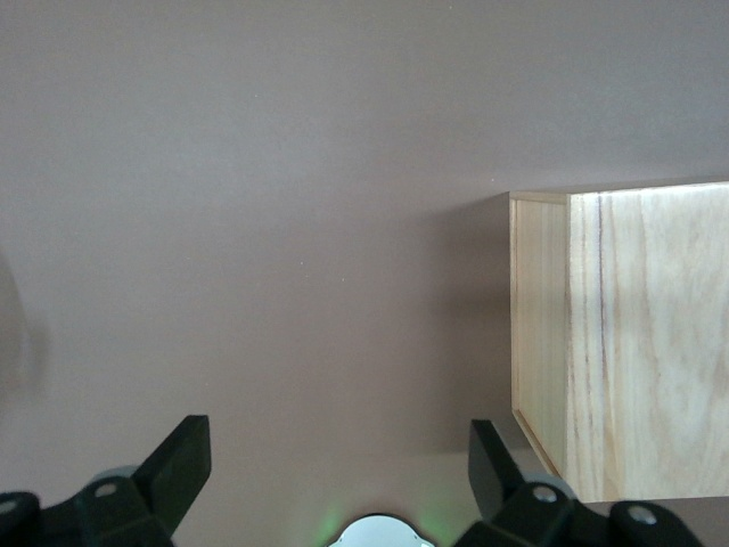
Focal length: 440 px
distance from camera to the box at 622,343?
45.2 cm

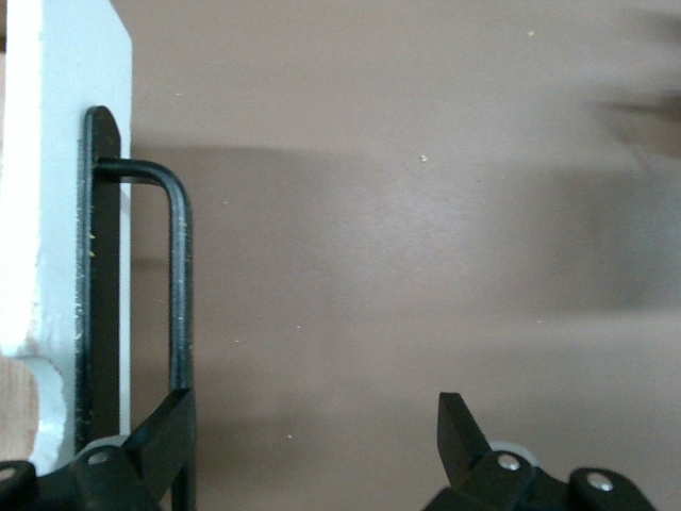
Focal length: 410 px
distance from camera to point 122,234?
15.7 cm

